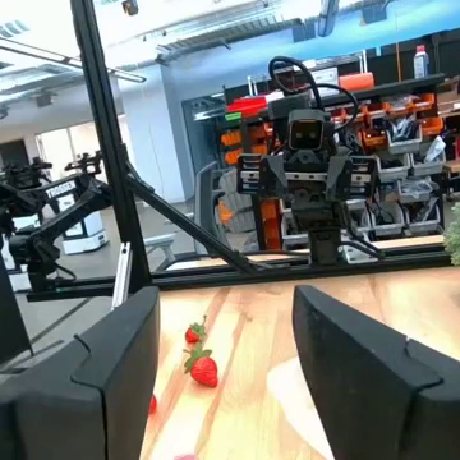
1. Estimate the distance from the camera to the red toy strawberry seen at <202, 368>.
0.468 metres
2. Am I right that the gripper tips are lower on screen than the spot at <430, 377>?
no
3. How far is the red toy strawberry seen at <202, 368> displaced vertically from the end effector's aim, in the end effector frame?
0.252 metres down
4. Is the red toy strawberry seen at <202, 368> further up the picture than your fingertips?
no
